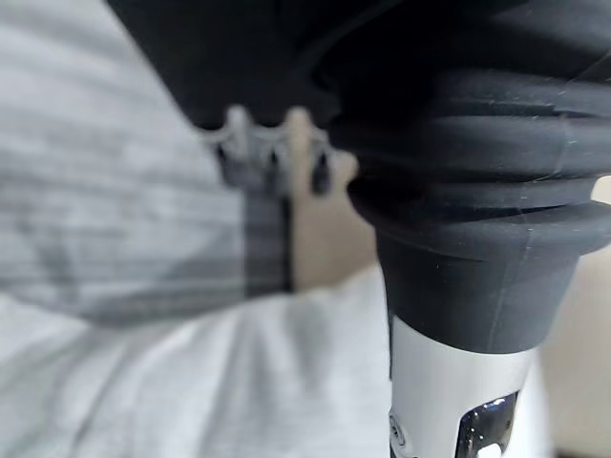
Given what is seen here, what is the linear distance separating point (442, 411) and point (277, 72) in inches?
4.20

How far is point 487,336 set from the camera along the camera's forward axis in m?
0.08

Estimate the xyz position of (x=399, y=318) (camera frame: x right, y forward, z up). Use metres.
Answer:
(0.027, 0.093, -0.022)

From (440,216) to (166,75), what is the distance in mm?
78

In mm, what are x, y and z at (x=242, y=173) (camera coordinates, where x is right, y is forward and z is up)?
(-36, 155, 38)

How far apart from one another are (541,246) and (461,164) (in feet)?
0.09

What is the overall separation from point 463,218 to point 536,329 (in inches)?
1.68

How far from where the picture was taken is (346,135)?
75mm

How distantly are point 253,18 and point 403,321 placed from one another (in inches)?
3.40

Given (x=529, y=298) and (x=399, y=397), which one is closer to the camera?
(x=529, y=298)

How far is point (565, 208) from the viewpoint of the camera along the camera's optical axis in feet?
0.22

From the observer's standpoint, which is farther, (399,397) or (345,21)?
(399,397)

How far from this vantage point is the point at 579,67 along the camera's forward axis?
0.06 m

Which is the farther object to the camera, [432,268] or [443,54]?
[432,268]

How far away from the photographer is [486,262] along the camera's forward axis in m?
0.07

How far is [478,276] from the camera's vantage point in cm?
7.3

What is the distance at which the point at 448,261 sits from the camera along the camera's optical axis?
0.07 metres

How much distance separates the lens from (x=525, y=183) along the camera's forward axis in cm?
6.3

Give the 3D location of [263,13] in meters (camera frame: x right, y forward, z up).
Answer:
(-0.010, 0.063, 0.049)

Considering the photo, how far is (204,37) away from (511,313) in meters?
0.10

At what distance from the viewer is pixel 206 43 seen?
69 mm
